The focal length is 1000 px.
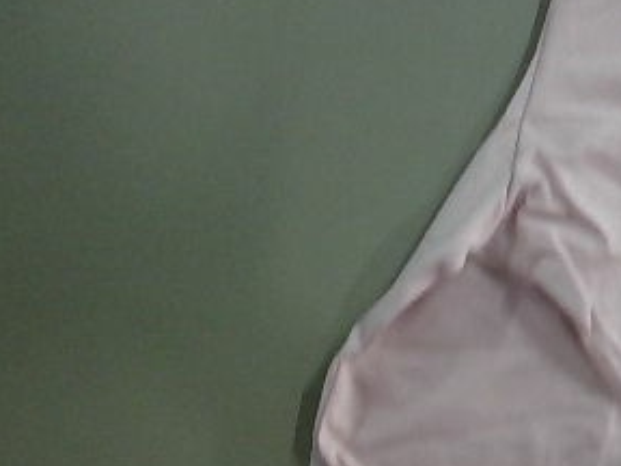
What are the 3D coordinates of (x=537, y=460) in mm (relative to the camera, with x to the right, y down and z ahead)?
(72, 72, 310)

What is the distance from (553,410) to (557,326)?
27mm

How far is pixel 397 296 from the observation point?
1.053 feet

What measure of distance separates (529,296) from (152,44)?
15.4cm

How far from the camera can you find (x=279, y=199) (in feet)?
1.138

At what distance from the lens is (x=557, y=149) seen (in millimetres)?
328

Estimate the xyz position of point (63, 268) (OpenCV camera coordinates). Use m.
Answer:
(-0.082, 0.012, 0.347)

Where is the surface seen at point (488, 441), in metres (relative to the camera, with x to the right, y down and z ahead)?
(0.056, 0.066, 0.312)

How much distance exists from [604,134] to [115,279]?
0.171m

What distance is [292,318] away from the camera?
34.1 centimetres

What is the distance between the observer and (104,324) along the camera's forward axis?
345mm

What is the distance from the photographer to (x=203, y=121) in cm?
35.1

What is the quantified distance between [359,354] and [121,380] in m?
0.082

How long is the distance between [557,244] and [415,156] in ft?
0.195

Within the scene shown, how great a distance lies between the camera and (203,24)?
35.5cm

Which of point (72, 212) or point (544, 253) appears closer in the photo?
point (544, 253)

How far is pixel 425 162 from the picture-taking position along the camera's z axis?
0.346 metres

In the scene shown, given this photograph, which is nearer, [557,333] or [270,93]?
[557,333]

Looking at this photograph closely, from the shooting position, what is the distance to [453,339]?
32.1cm

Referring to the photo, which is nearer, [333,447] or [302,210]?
[333,447]

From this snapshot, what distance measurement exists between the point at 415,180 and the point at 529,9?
0.072 meters
